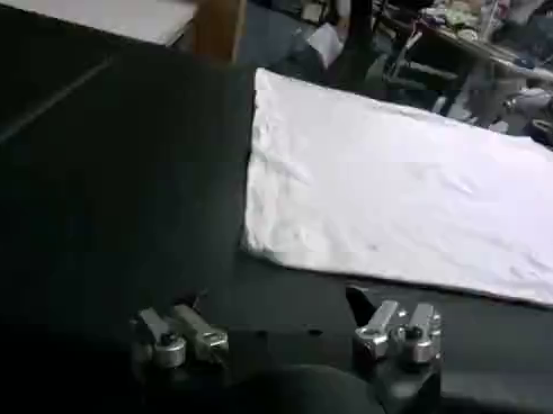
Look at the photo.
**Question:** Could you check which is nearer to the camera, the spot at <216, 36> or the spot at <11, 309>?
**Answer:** spot at <11, 309>

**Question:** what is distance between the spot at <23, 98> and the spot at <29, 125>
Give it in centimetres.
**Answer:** 6.4

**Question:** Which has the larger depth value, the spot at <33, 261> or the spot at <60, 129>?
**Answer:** spot at <60, 129>

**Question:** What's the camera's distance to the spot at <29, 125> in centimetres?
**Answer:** 37.6

